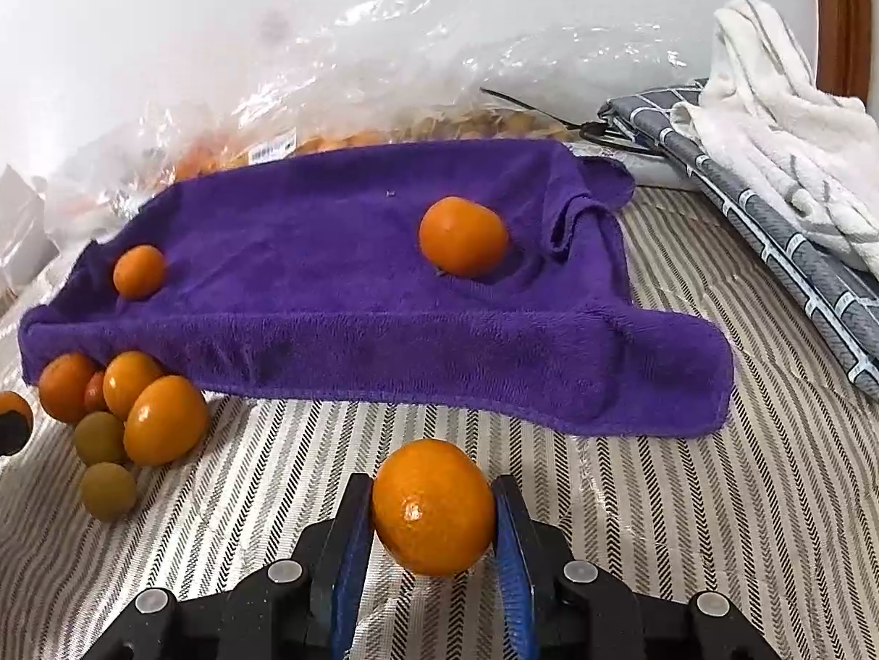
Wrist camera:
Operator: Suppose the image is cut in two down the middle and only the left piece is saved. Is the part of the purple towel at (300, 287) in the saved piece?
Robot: yes
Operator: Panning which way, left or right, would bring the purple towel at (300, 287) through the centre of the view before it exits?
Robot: left
